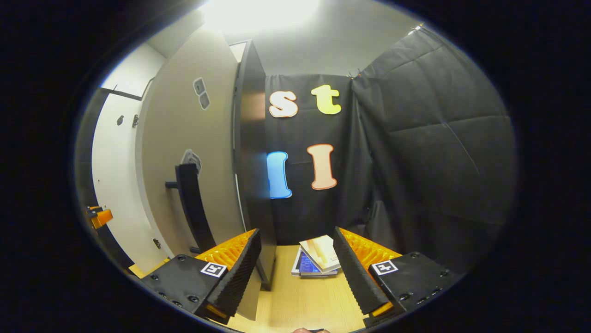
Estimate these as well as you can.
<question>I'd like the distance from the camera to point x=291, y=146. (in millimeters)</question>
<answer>845 mm.</answer>
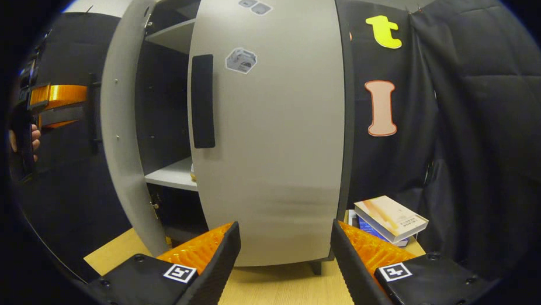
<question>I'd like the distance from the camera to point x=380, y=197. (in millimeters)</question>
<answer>661 mm.</answer>
